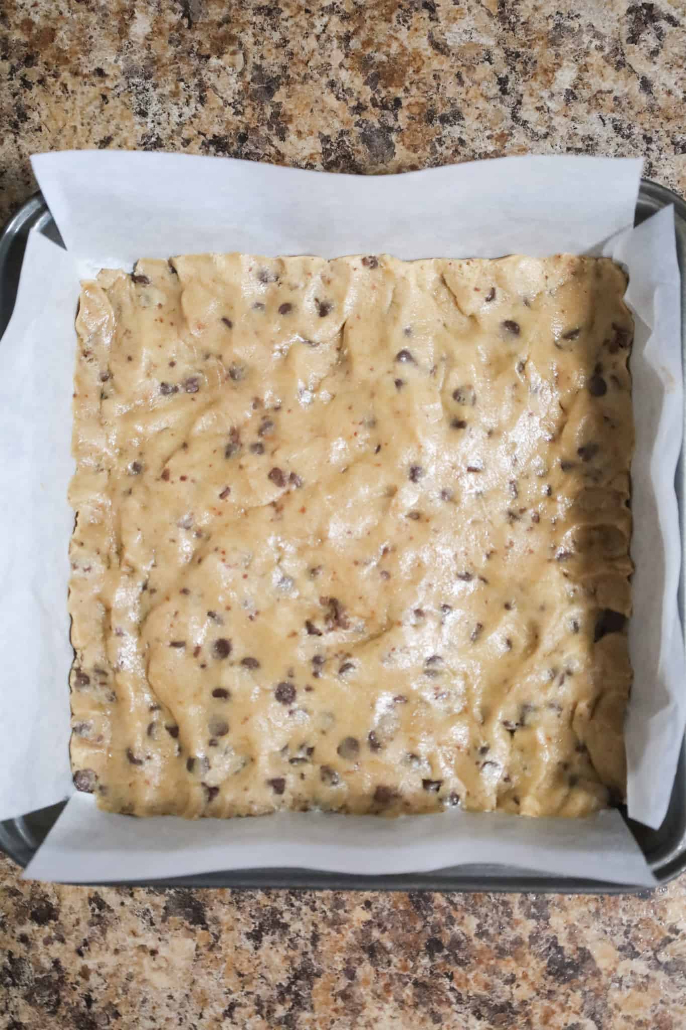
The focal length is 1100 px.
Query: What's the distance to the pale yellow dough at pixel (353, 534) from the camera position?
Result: 404 millimeters
